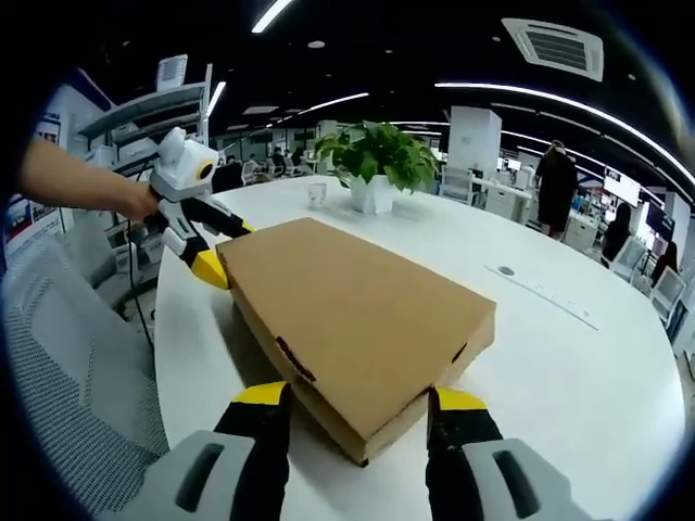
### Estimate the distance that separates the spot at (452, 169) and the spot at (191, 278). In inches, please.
I'd say 132.9 inches.

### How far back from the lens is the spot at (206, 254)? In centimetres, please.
Roughly 19.6 centimetres from the viewpoint.

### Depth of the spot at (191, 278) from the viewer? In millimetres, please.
I'd say 360 millimetres.

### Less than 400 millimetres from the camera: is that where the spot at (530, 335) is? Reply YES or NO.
YES

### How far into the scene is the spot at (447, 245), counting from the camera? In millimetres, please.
Around 512 millimetres.

